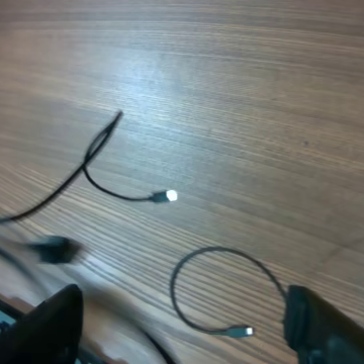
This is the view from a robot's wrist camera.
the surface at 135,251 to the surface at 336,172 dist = 28.2 cm
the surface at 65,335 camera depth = 8.2 cm
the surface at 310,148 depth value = 38.2 cm
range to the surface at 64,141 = 52.7 cm
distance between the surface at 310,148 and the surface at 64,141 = 37.0 cm
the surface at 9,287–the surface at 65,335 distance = 56.4 cm
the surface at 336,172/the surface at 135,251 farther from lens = the surface at 135,251
